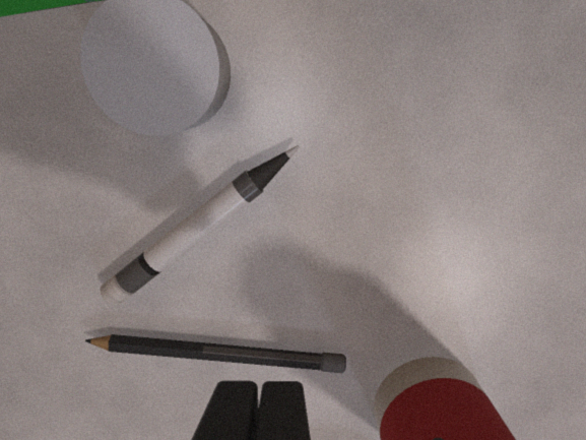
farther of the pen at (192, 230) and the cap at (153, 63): the pen
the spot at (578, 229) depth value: 17.0cm
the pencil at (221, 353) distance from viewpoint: 17.6cm
